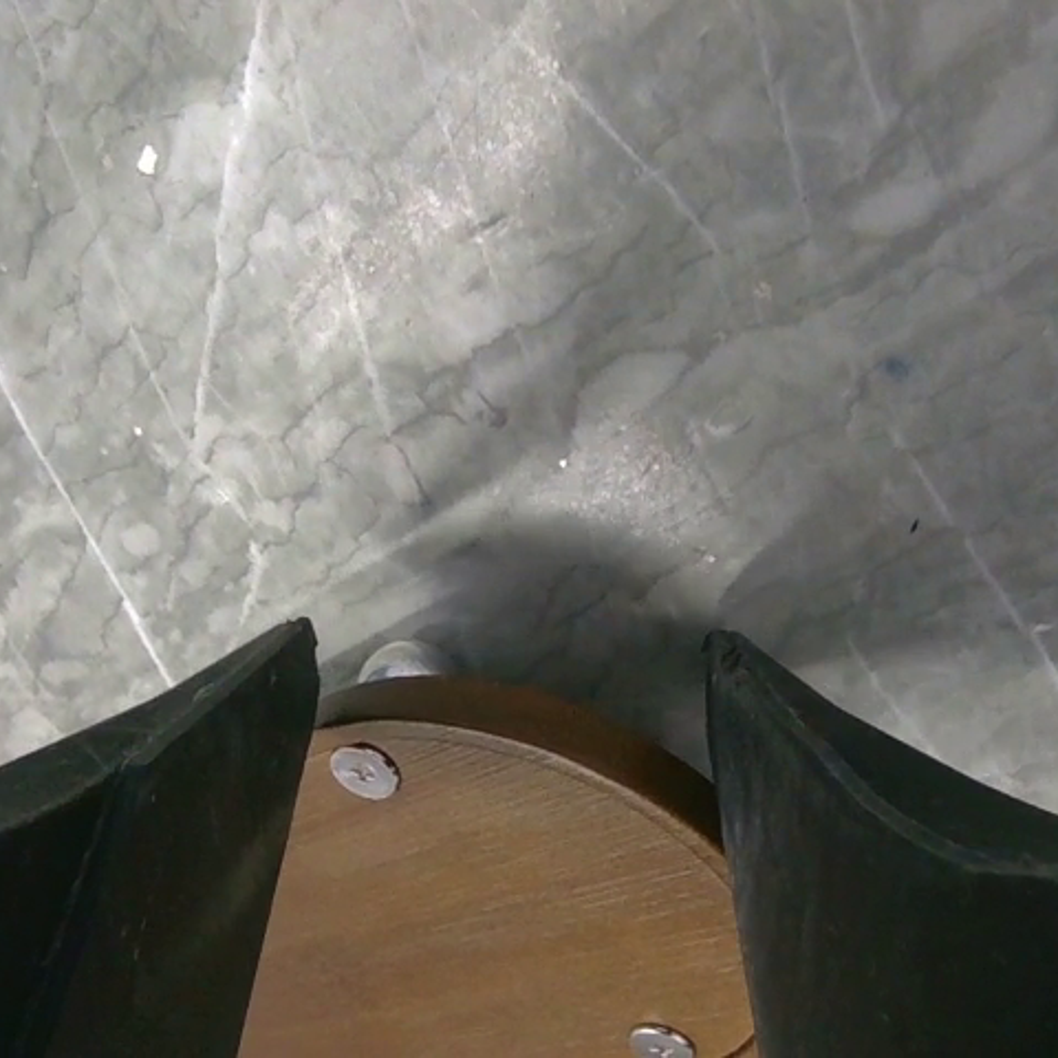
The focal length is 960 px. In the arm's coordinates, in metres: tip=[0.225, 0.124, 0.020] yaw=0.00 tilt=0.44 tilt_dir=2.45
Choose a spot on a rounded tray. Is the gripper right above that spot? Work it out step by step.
Rounded tray: at (494, 884)
Where the gripper would land: (531, 600)
Offset right in the image ≈ 0.003 m
Offset up in the image ≈ -0.041 m
Image right, in the arm's axes = (cos(yaw), sin(yaw)) = (cos(0.00), sin(0.00)) = (1.000, 0.000)
Image up, in the arm's axes = (-sin(yaw), cos(yaw)) = (0.000, 1.000)
Move = offset right × image right + offset up × image up = 0.003 × (1.000, 0.000) + (-0.041) × (0.000, 1.000) = (0.003, -0.041) m
New position = tip + move = (0.225, 0.124) + (0.003, -0.041) = (0.228, 0.083) m
Distance to move = √(0.003² + (-0.041)²) = 0.041 m
Lined up (within 0.02 m)? 0.041 ≥ 0.02, so no
